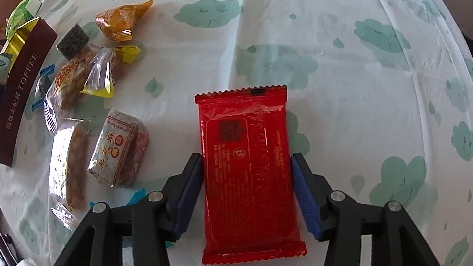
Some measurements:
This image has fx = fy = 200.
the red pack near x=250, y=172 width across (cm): 5.0
